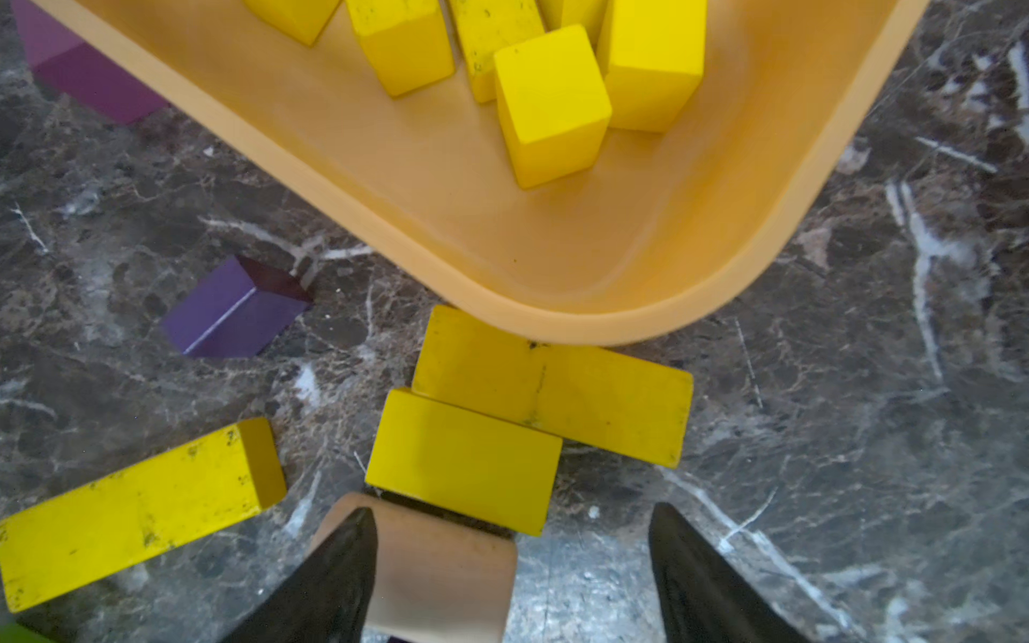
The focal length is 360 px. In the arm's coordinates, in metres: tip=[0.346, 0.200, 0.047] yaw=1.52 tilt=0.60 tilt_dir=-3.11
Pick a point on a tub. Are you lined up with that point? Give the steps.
Tub: pixel (557, 326)
Where the gripper would land, going straight down: (518, 496)
Error right in the picture ≈ 0.011 m
Error up in the picture ≈ 0.046 m
Picture right, in the arm's axes = (cos(yaw), sin(yaw)) = (cos(1.52), sin(1.52)) = (0.051, 0.999)
Picture up, in the arm's axes = (-sin(yaw), cos(yaw)) = (-0.999, 0.051)
Move = error right · picture right + error up · picture up = 0.011 · (0.051, 0.999) + 0.046 · (-0.999, 0.051) = (-0.045, 0.013) m
Goal = tip + move = (0.346, 0.200) + (-0.045, 0.013) = (0.301, 0.213) m
Length of the move = √((-0.045)² + 0.013²) = 0.047 m
Lined up (within 0.02 m)? 0.047 ≥ 0.02, so no
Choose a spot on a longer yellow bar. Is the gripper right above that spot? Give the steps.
Longer yellow bar: pixel (607, 406)
Where the gripper would land, going straight down: (518, 496)
Error right in the picture ≈ 0.030 m
Error up in the picture ≈ 0.027 m
Picture right, in the arm's axes = (cos(yaw), sin(yaw)) = (cos(1.52), sin(1.52)) = (0.051, 0.999)
Picture up, in the arm's axes = (-sin(yaw), cos(yaw)) = (-0.999, 0.051)
Move = error right · picture right + error up · picture up = 0.030 · (0.051, 0.999) + 0.027 · (-0.999, 0.051) = (-0.025, 0.031) m
Goal = tip + move = (0.346, 0.200) + (-0.025, 0.031) = (0.321, 0.231) m
Length of the move = √((-0.025)² + 0.031²) = 0.040 m
Lined up (within 0.02 m)? 0.040 ≥ 0.02, so no
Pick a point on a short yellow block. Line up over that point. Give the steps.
Short yellow block: pixel (462, 462)
Where the gripper would land, going straight down: (518, 496)
Error right in the picture ≈ -0.017 m
Error up in the picture ≈ 0.009 m
Picture right, in the arm's axes = (cos(yaw), sin(yaw)) = (cos(1.52), sin(1.52)) = (0.051, 0.999)
Picture up, in the arm's axes = (-sin(yaw), cos(yaw)) = (-0.999, 0.051)
Move = error right · picture right + error up · picture up = -0.017 · (0.051, 0.999) + 0.009 · (-0.999, 0.051) = (-0.010, -0.017) m
Goal = tip + move = (0.346, 0.200) + (-0.010, -0.017) = (0.336, 0.183) m
Length of the move = √((-0.010)² + (-0.017)²) = 0.01972 m
Lined up before the move (within 0.02 m)? 0.01972 < 0.02, so yes
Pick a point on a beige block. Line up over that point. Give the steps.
Beige block: pixel (440, 568)
Where the gripper would land, going straight down: (518, 496)
Error right in the picture ≈ -0.021 m
Error up in the picture ≈ -0.015 m
Picture right, in the arm's axes = (cos(yaw), sin(yaw)) = (cos(1.52), sin(1.52)) = (0.051, 0.999)
Picture up, in the arm's axes = (-sin(yaw), cos(yaw)) = (-0.999, 0.051)
Move = error right · picture right + error up · picture up = -0.021 · (0.051, 0.999) + (-0.015) · (-0.999, 0.051) = (0.014, -0.022) m
Goal = tip + move = (0.346, 0.200) + (0.014, -0.022) = (0.360, 0.178) m
Length of the move = √(0.014² + (-0.022)²) = 0.026 m
Lined up before the move (within 0.02 m)? 0.026 ≥ 0.02, so no
